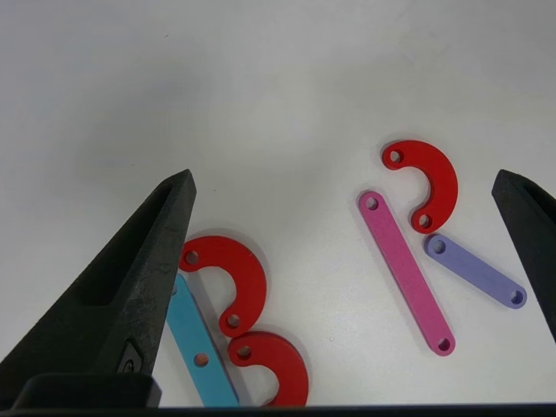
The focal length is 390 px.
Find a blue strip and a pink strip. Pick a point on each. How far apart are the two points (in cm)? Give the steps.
Blue strip: at (184, 316), depth ≈ 24.8 cm
Pink strip: at (375, 212), depth ≈ 27.1 cm
Gap in the image plane ≈ 14.3 cm
Depth gap = 27.1 - 24.8 = 2.3 cm
Straight-line distance = sqrt(gap in the image plane^2 + depth gap^2) = sqrt(14.3^2 + 2.3^2) = 14.5 cm
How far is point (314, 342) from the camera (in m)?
0.268
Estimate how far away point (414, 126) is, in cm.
28.1
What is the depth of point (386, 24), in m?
0.280
